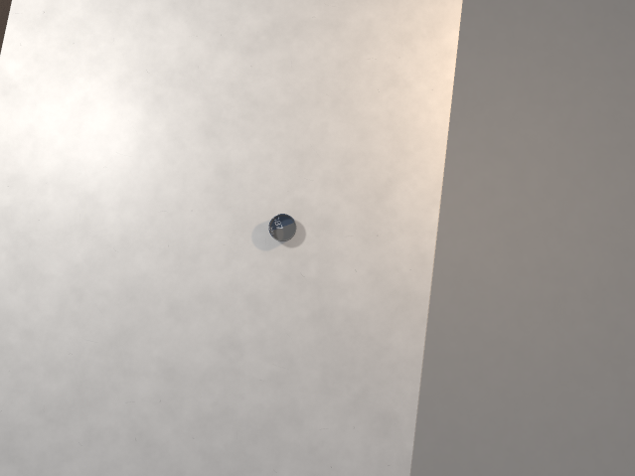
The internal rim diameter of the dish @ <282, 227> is 4.8 centimeters.
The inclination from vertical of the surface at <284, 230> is 90°.
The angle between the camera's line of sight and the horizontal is 82°.
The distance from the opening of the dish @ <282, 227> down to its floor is 1.3 centimeters.
